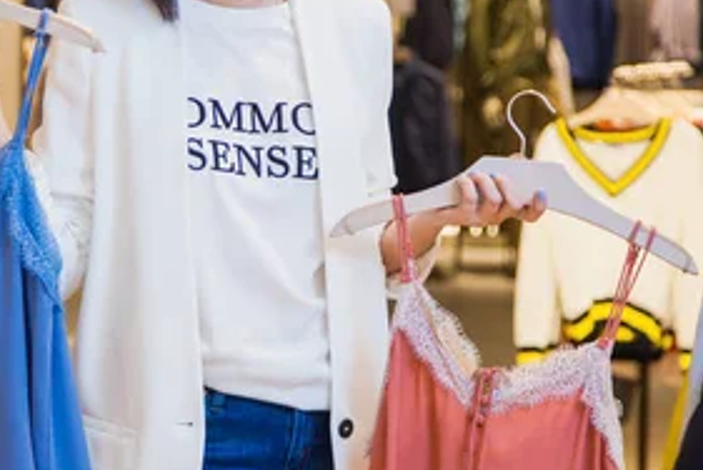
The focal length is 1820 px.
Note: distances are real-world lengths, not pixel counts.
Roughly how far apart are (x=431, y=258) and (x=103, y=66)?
0.49 m

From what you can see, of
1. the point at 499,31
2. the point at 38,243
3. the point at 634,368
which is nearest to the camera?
the point at 38,243

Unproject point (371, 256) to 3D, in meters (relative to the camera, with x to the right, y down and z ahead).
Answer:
(0.02, 0.03, 2.19)

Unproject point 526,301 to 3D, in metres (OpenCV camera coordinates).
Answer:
(0.42, 0.16, 4.45)

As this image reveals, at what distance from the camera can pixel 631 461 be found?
6.08m

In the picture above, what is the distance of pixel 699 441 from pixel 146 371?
1.42 metres

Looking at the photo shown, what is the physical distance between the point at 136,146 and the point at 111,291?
0.17 m

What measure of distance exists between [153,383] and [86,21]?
1.44 ft

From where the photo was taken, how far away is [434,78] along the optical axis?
25.0 ft

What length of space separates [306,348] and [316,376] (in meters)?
0.03

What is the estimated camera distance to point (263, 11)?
7.21 ft

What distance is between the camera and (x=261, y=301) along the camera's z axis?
2.13 metres

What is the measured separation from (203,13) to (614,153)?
2.41 meters

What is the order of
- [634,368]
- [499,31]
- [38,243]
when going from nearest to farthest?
[38,243] → [634,368] → [499,31]

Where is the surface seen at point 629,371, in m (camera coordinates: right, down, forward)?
(0.88, 0.43, 5.89)

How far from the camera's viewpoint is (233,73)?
2.16m

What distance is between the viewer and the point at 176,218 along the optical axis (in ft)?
6.79

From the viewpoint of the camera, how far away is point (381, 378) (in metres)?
2.16

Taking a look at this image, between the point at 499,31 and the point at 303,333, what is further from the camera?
the point at 499,31

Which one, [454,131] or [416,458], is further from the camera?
[454,131]

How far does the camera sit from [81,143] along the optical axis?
2.13 meters

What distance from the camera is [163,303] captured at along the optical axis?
207 centimetres

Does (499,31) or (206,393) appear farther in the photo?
(499,31)
